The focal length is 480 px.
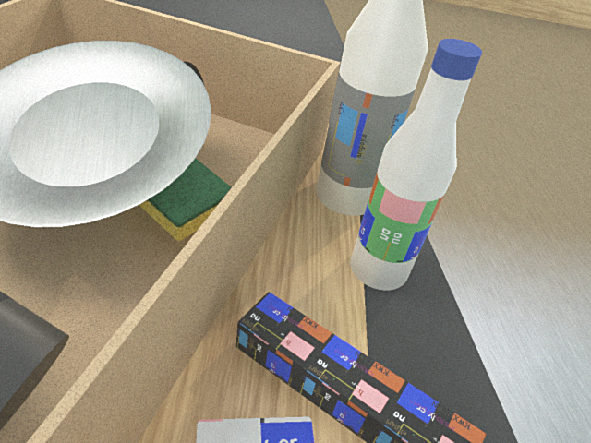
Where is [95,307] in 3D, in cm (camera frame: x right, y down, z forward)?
(-17.3, 7.5, 41.0)

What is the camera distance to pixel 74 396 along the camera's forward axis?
0.236 metres

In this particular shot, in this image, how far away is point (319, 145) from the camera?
0.601 metres

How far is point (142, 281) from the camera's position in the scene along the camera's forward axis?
0.437 meters

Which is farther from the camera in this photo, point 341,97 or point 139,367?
point 341,97

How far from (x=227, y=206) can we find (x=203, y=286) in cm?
6.4

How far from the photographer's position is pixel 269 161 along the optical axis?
0.413 metres

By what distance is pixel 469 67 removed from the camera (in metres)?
0.330

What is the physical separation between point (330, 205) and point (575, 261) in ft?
4.533

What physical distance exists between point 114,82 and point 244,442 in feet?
1.202

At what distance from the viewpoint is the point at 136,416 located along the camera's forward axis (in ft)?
1.042

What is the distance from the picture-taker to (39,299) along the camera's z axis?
409 millimetres

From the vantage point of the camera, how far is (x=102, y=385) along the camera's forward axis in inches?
10.01

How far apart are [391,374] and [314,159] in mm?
313

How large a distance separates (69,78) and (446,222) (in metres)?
1.404

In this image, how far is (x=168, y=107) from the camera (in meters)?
0.463

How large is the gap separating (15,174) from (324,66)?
344 mm

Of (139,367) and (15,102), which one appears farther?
(15,102)

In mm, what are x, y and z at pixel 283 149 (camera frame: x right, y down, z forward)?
(-11, -67, 447)

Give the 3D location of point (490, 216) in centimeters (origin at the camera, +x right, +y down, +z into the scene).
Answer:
(69.2, -1.8, 171.7)
